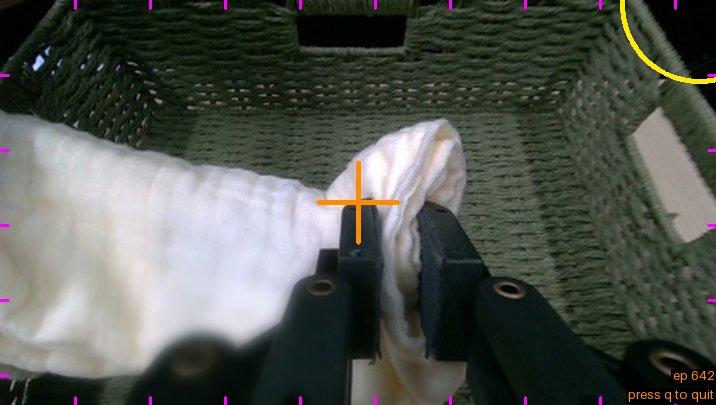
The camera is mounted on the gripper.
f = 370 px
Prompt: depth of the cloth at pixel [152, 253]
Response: That's 0.094 m.

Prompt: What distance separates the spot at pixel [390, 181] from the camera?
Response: Its depth is about 0.095 m.

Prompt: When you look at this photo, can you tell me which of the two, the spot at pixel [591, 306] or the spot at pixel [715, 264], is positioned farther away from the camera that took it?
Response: That would be the spot at pixel [591, 306].

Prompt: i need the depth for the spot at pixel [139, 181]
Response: Its depth is about 0.097 m.

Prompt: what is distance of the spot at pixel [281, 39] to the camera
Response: Estimated at 0.275 m.

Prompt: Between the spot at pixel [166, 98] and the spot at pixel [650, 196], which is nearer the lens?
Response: The spot at pixel [650, 196].

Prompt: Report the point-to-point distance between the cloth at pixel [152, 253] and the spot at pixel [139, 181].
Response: About 0.020 m apart.

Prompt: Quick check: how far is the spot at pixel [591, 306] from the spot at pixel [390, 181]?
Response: The distance is about 0.232 m.

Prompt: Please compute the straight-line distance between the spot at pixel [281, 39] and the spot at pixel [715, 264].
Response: The distance is about 0.296 m.

